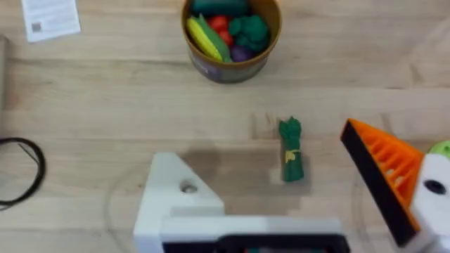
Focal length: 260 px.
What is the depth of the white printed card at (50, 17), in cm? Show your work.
True size: about 9.6 cm
Edge pixels: (24, 21), (77, 14)
Size in pixels = sqrt((77 - 24)^2 + (21 - 14)^2) = 53 px
Distance = focal length * true size / size in pixels = 260 * 9.6 / 53 = 47.1 cm
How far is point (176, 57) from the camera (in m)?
0.46
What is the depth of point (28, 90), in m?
0.44
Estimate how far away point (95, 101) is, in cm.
43.6
